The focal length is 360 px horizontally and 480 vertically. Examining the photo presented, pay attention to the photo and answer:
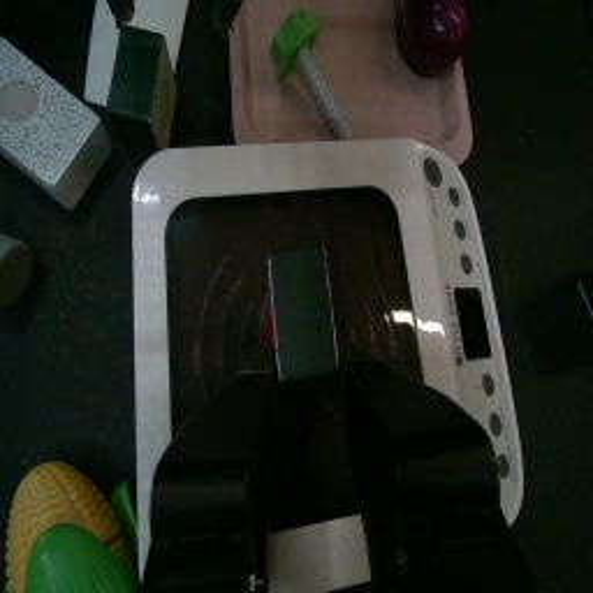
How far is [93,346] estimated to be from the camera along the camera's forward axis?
0.606ft

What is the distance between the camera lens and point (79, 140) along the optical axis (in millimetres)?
181

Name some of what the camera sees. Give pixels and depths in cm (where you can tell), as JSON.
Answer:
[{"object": "purple ball", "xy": [434, 26]}, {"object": "pink tray", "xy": [371, 119], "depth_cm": 23.6}, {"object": "green-headed bolt", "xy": [306, 68]}, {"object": "white stove", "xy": [165, 281]}]

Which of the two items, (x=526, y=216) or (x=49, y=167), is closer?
(x=49, y=167)

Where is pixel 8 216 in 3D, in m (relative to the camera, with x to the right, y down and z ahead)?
(-0.153, -0.033, 0.190)

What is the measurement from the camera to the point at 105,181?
0.656ft

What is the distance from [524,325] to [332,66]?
17.7 cm

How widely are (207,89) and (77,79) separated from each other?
73 millimetres

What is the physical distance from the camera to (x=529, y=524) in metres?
0.21

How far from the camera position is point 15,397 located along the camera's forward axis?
176 millimetres

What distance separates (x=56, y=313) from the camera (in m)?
0.18

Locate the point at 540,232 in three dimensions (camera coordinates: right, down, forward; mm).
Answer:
(165, -34, 243)

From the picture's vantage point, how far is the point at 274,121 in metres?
0.22

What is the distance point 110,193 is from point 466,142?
219 millimetres

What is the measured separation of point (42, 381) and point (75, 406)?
0.062 feet

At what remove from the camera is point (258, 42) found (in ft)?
0.76
